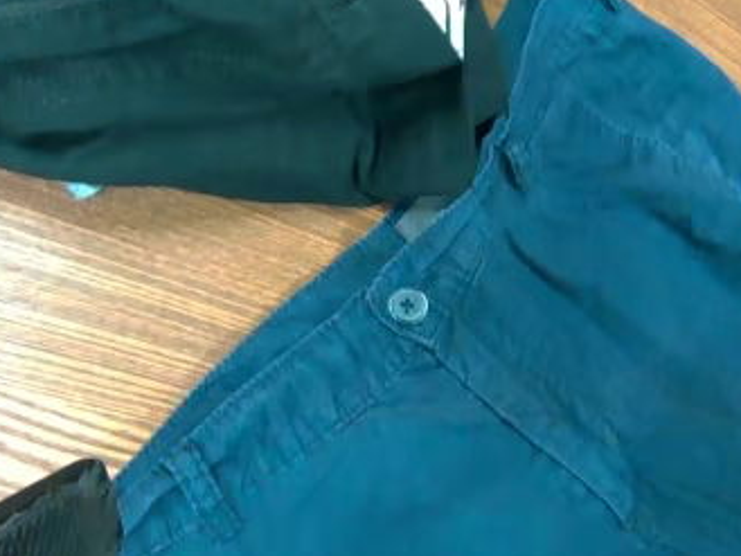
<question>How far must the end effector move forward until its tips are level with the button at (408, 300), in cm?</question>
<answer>21.8</answer>
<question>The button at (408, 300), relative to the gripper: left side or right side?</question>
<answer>left</answer>
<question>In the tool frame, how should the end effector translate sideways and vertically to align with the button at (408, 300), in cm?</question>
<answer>left 3.1, then down 10.1</answer>
